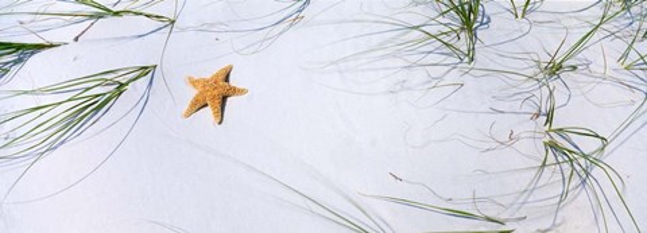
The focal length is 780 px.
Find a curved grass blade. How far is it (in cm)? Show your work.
Pixel: (441, 209)
Edge pixels: (367, 195), (504, 222)
Apparent size = √((504 - 367)² + (222 - 195)²) = 140 px
True size ≈ 29.3 cm
Depth = focal length · true size / apparent size = 780 · 29.3 / 140 = 163.2 cm
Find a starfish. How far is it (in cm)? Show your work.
Pixel: (212, 93)
Edge pixels: (183, 116), (232, 68)
Apparent size = √((232 - 183)² + (116 - 68)²) = 69 px
True size ≈ 15.8 cm
Depth = focal length · true size / apparent size = 780 · 15.8 / 69 = 178.6 cm
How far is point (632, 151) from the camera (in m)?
1.731
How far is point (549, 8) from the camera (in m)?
1.985
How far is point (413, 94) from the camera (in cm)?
183.6
